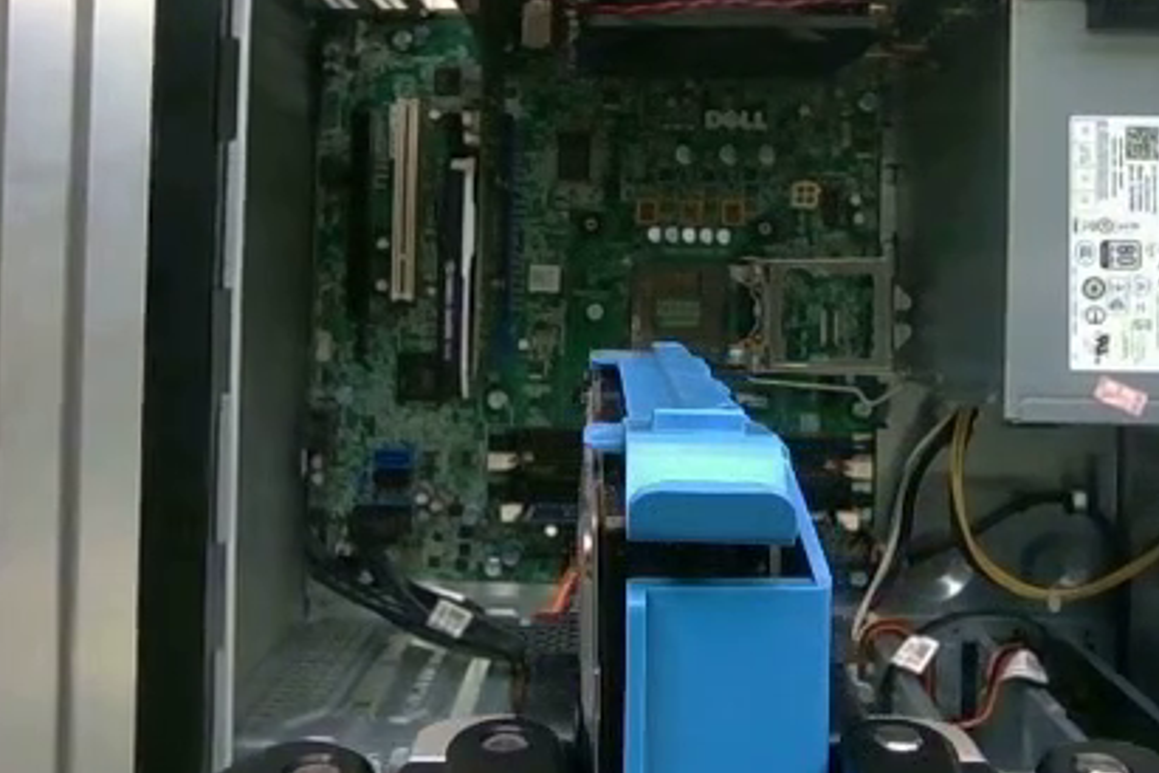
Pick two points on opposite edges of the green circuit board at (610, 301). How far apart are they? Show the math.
True span ≈ 23.9 cm
Edge pixels: (317, 295), (873, 307)
Span in pixels = √((873 - 317)² + (307 - 295)²) = 556 px
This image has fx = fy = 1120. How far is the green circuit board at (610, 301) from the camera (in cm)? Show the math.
Distance = focal length · true span / span in pixels = 1120 · 23.9 / 556 = 48.1 cm
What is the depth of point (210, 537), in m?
0.33
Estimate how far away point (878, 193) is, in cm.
48.0
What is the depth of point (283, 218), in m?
0.45
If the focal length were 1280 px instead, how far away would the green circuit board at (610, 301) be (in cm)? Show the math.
Distance = focal length · true span / span in pixels = 1280 · 23.9 / 556 = 55.0 cm
